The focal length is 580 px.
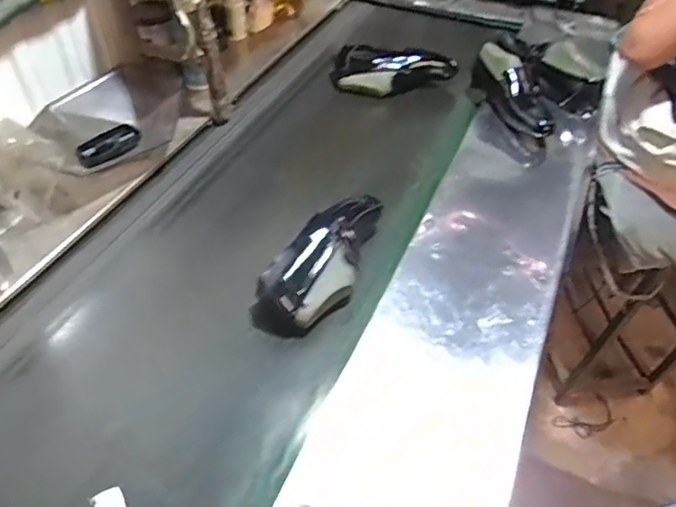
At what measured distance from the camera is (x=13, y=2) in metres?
0.87

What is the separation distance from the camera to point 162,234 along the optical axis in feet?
3.27

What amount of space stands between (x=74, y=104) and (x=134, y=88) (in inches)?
5.20

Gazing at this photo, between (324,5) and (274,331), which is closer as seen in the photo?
(274,331)

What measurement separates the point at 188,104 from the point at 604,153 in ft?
2.70

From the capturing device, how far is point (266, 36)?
4.370 ft

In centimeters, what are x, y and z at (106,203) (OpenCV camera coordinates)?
(-38.8, -8.4, 97.3)

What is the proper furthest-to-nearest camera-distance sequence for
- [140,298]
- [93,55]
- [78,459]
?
[93,55]
[140,298]
[78,459]

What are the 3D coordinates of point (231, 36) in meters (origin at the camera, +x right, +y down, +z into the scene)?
(-0.236, -0.478, 1.281)

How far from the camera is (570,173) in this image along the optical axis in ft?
3.25

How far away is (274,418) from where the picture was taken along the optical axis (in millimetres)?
802

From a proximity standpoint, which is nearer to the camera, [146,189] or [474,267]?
[474,267]

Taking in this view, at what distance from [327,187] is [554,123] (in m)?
0.45

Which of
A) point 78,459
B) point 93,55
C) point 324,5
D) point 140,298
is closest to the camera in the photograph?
point 78,459

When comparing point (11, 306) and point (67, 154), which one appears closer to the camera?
point (11, 306)

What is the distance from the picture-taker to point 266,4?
132.2cm

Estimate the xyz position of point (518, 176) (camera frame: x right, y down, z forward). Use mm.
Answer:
(325, -138, 1042)

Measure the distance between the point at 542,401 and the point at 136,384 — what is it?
1.03 metres

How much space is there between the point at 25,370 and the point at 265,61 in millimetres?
838

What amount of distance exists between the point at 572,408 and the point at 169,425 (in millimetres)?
1025

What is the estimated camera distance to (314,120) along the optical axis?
1223mm

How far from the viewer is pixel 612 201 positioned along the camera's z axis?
1074mm

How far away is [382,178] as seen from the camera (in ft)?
3.83
